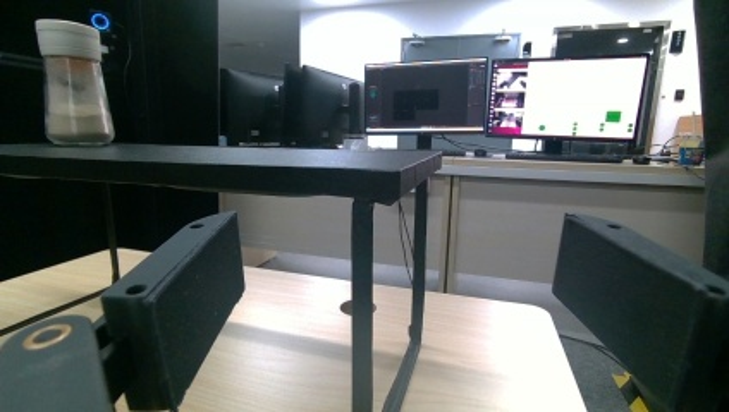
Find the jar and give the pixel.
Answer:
(76, 81)

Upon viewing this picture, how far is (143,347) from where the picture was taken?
62 millimetres
